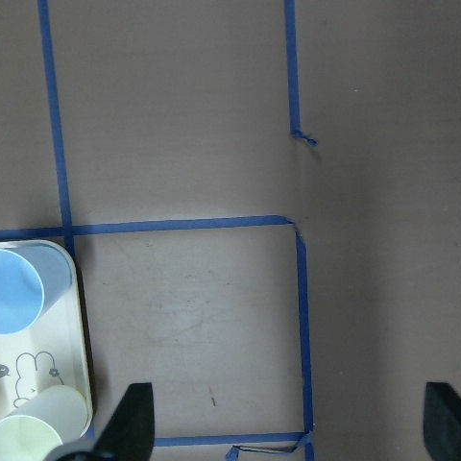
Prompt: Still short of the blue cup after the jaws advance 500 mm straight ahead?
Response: No

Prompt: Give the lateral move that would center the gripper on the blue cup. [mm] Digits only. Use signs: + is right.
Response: -263

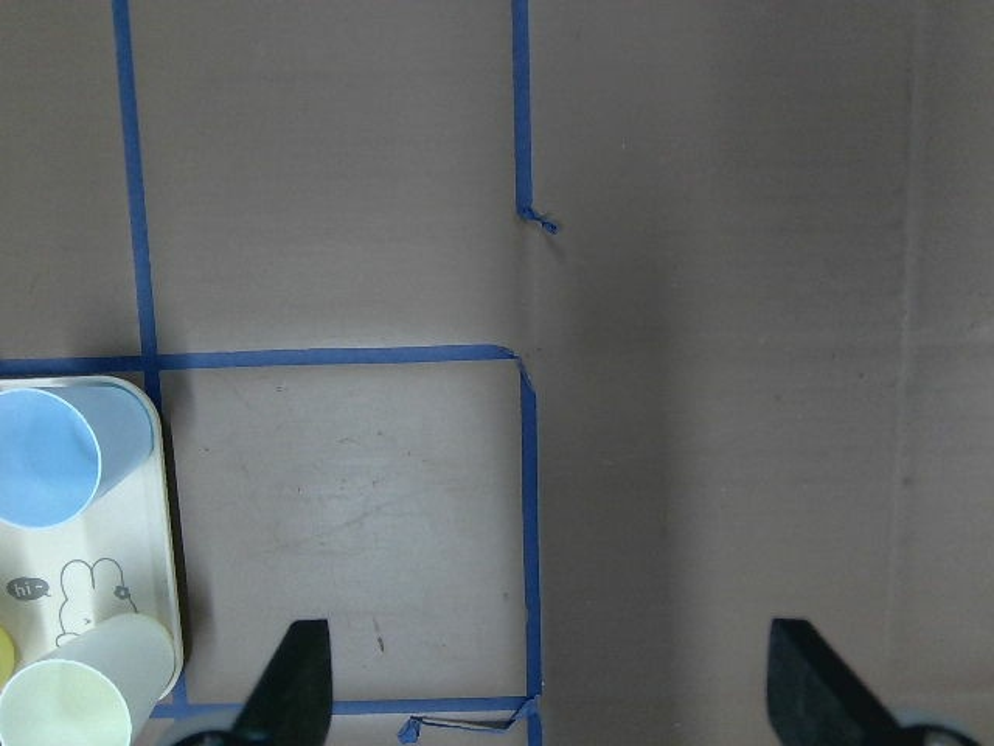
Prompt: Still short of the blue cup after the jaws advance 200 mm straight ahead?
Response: Yes

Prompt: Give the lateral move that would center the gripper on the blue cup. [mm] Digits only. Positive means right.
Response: -286

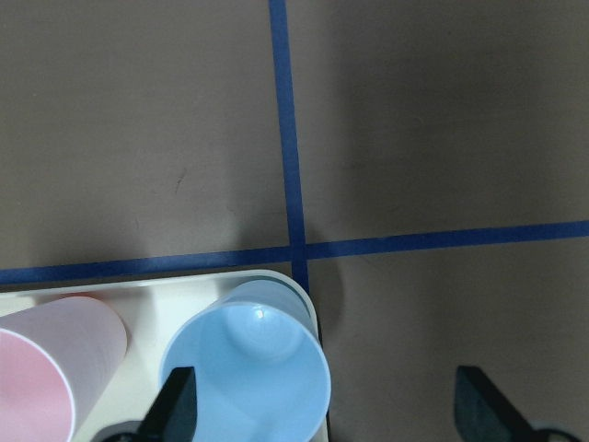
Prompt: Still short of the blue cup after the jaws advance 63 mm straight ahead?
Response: Yes

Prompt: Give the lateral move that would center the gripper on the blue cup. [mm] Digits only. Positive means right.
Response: -41

